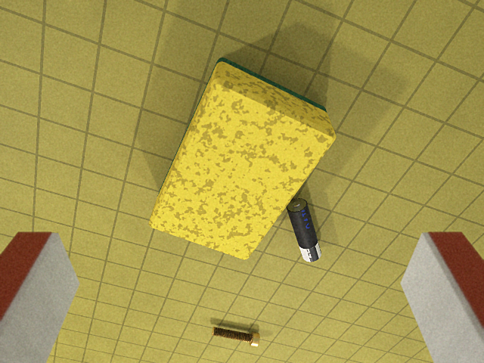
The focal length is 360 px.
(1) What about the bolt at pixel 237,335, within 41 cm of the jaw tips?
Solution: Yep.
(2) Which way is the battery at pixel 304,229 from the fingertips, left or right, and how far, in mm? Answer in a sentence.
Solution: To line the gripper up with the battery at pixel 304,229, it needs to move 43 mm to the right.
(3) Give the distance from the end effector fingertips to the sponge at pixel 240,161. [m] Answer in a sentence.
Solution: Measured at the fingertips, my distance to the sponge at pixel 240,161 is 0.105 m.
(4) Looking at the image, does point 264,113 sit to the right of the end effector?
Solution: Yep.
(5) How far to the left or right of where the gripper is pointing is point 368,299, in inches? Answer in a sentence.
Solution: The left-right offset of point 368,299 with respect to the end effector is 4.3 in to the right.
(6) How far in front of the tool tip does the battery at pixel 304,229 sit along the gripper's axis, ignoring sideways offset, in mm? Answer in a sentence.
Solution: Counting only the direction the gripper points, the battery at pixel 304,229 is ahead of the jaw tips by 115 mm.
